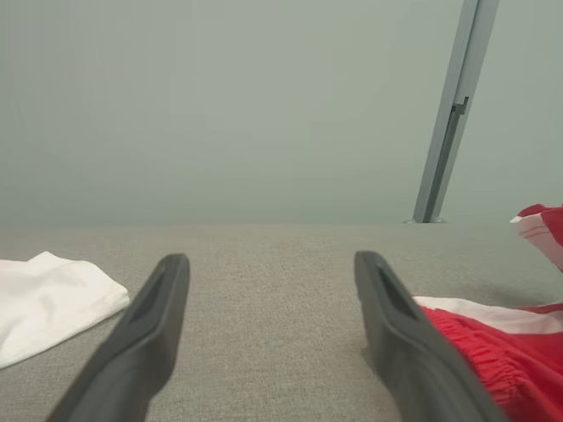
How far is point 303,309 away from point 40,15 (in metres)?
0.598

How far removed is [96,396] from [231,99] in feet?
2.295

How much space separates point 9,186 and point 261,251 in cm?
53.0

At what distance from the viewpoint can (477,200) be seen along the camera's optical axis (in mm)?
914

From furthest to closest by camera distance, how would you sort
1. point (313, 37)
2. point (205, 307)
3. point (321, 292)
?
point (313, 37) → point (321, 292) → point (205, 307)

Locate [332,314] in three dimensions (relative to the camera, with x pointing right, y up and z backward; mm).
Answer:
(40, -83, -331)

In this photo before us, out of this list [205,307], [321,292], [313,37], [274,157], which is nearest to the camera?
[205,307]

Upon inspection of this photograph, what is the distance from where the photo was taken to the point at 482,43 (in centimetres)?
77.5

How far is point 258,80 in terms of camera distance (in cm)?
72.0

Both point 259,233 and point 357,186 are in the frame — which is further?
point 357,186

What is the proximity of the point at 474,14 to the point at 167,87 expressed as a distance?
21.78 inches

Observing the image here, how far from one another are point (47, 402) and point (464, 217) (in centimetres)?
88.3

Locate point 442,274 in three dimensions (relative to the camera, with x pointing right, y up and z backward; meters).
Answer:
(0.158, -0.062, -0.411)

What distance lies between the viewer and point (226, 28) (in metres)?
0.680

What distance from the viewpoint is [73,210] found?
29.35 inches

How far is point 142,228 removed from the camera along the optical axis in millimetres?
480

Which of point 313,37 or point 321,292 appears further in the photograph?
point 313,37

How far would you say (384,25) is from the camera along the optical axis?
0.728 metres

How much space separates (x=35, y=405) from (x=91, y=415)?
22.3 cm

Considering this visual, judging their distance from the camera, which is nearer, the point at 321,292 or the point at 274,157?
the point at 321,292

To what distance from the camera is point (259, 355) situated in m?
0.284

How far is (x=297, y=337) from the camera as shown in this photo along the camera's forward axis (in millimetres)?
304

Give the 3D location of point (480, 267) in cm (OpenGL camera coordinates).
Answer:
(20.7, -5.9, -43.5)
